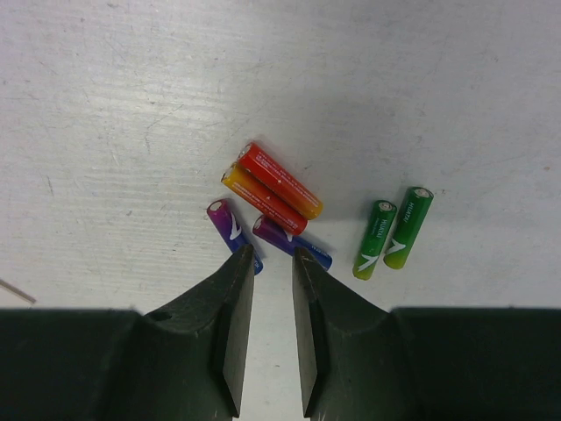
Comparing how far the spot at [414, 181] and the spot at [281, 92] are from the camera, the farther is the spot at [414, 181].
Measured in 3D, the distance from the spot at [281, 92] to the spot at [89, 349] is 12 cm.
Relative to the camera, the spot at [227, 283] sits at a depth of 10 cm.
